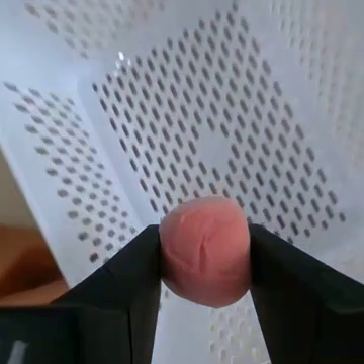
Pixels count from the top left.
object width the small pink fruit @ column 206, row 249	2.4 centimetres
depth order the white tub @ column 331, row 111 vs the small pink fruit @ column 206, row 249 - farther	the white tub
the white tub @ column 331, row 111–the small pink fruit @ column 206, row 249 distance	13.6 centimetres
